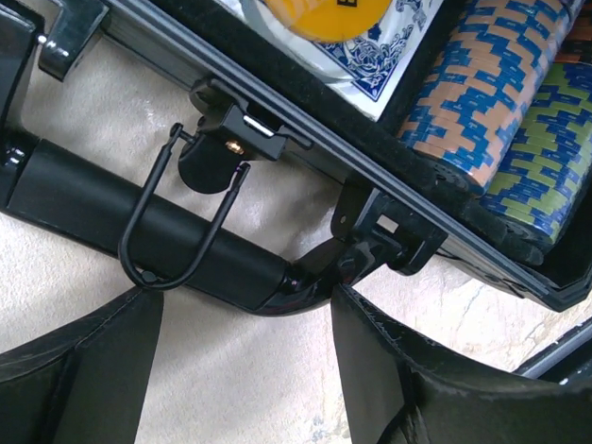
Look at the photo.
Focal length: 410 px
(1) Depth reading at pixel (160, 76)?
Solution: Around 13.7 cm.
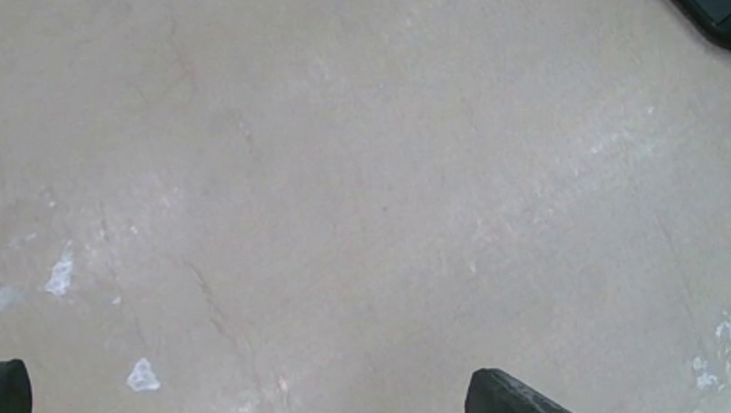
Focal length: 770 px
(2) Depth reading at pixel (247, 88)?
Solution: Around 40.4 cm.
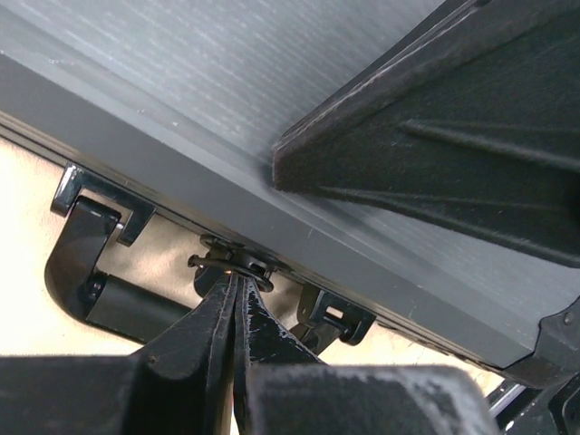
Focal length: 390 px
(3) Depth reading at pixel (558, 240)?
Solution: Around 9.0 cm.
